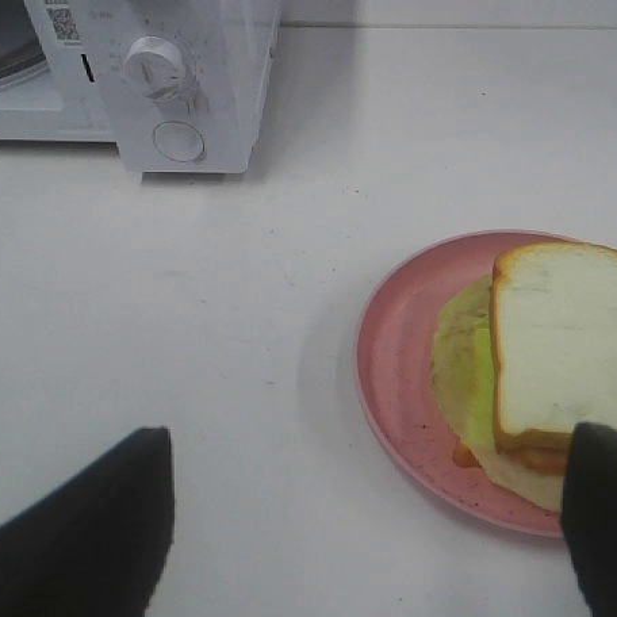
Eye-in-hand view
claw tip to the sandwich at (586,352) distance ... 27.6 centimetres
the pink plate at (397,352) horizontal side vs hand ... right
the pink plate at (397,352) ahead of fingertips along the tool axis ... 28.3 centimetres
